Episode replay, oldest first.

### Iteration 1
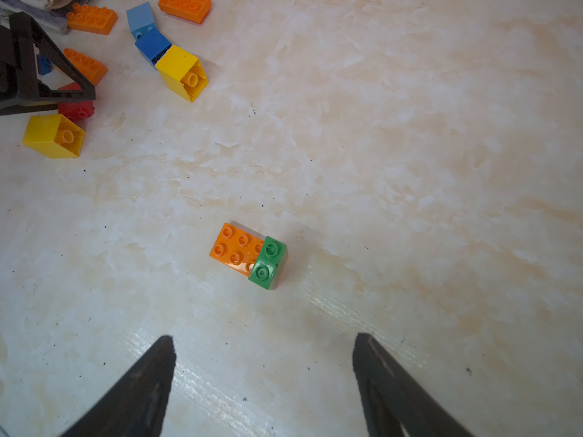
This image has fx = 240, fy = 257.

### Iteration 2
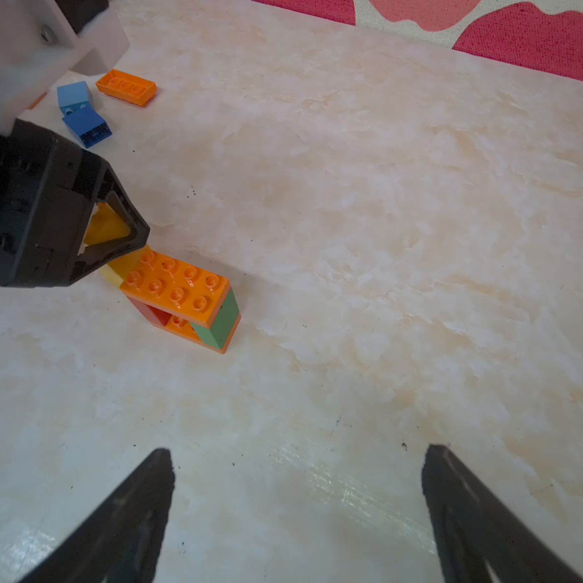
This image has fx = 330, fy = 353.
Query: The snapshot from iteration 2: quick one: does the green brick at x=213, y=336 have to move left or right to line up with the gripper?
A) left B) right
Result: B)
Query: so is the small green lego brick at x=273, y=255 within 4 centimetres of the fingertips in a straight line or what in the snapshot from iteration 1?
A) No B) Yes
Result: A)
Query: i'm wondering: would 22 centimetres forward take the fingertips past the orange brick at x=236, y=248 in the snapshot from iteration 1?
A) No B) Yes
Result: B)
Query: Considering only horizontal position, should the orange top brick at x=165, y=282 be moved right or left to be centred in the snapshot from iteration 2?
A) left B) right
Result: B)
